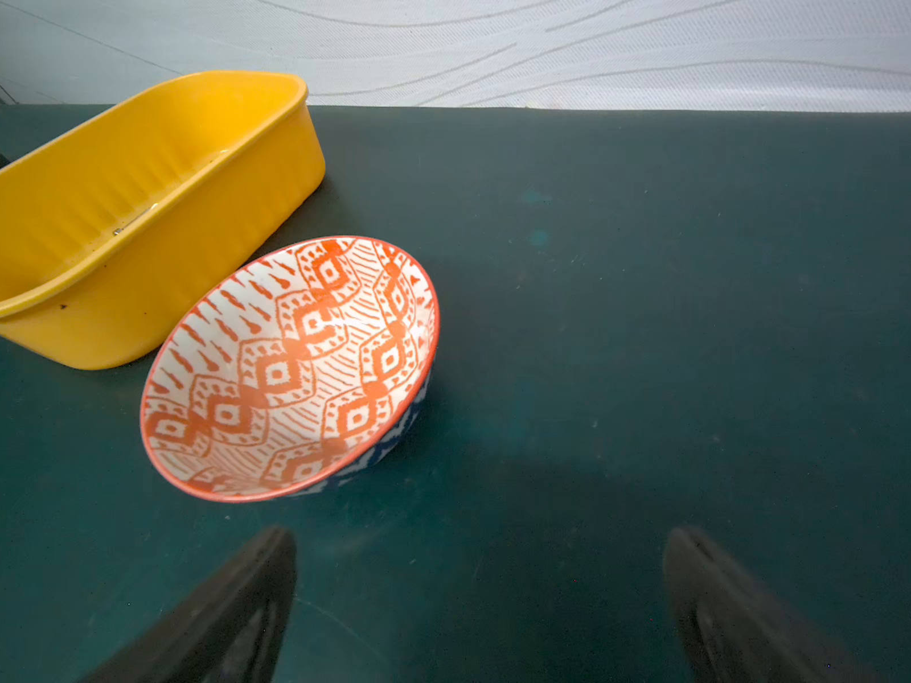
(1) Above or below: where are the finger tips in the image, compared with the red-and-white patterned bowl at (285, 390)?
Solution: below
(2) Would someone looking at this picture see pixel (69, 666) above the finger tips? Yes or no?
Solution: no
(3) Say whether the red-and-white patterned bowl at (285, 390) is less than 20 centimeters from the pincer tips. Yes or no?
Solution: yes
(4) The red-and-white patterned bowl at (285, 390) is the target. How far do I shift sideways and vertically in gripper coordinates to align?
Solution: 9.4 centimeters to the left, 2.1 centimeters down
